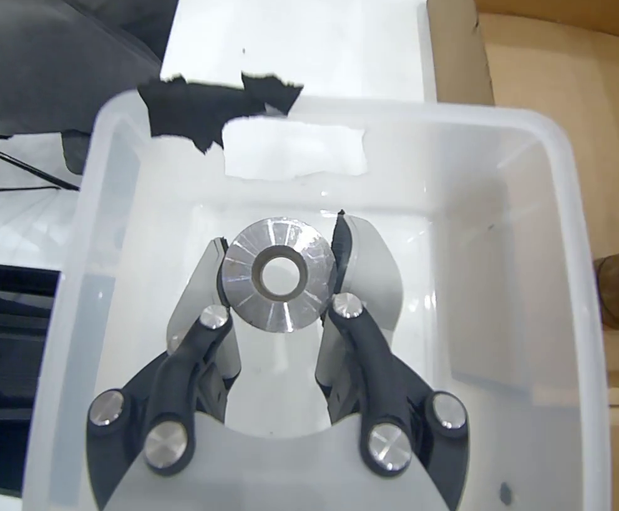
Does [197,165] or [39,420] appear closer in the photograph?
[39,420]

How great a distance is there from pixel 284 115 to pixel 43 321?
579 mm

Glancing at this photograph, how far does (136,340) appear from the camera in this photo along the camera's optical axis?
0.186 metres

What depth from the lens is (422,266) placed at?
0.207 metres

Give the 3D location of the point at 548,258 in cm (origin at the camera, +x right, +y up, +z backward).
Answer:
(9.6, -0.1, -12.1)

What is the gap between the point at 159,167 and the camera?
158 millimetres

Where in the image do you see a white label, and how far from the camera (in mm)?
(294, 152), 149 mm

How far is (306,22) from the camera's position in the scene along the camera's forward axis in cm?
24.9

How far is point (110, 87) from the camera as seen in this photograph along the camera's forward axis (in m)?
0.362

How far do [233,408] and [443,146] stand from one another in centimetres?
18.8

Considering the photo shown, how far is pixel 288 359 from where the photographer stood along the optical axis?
0.191 m

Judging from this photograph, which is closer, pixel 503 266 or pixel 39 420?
pixel 39 420

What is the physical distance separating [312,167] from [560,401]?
14.7 cm

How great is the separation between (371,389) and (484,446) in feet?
0.409

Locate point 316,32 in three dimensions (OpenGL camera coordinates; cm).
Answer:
(0.6, 19.6, -24.7)

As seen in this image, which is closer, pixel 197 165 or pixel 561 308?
pixel 561 308

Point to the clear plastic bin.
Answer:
[107, 184]

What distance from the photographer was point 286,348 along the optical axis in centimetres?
19.2

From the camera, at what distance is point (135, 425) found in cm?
6.9
